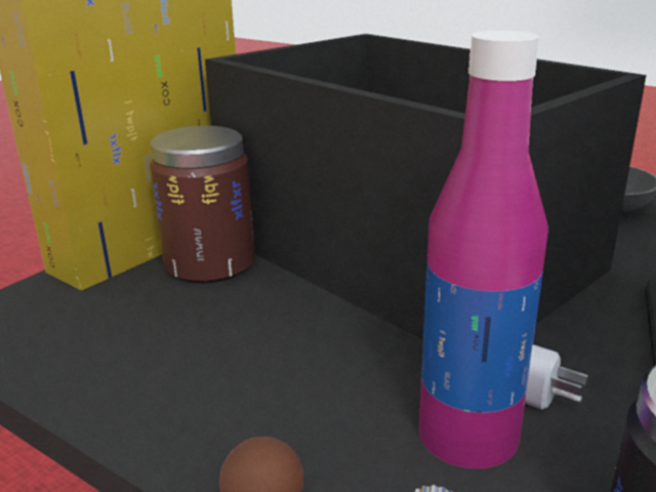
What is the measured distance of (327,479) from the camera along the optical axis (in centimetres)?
37.4

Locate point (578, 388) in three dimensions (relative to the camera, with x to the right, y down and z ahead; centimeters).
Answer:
(15.0, 8.6, 39.8)

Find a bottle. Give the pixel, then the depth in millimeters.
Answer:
(485, 265), 322 millimeters

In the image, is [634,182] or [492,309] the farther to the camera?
[634,182]

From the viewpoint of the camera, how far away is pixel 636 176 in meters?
0.723

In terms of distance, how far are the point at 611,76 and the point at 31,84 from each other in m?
0.439

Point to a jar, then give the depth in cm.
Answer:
(202,203), 54.1 cm

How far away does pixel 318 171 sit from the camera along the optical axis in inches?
20.52

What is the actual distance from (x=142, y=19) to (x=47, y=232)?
7.53 inches

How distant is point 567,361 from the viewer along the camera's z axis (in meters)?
0.465

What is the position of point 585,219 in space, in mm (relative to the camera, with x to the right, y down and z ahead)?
(199, -20, 513)

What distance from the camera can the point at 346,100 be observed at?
0.473 m

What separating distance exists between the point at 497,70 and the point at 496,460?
0.216 m

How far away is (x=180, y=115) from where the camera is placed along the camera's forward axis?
0.603m

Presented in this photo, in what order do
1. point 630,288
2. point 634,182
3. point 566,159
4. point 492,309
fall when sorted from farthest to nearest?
point 634,182, point 630,288, point 566,159, point 492,309

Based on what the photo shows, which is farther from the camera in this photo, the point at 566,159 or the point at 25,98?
the point at 25,98

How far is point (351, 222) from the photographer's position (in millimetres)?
512

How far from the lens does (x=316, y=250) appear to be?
0.555 meters

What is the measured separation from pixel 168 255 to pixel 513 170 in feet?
1.128
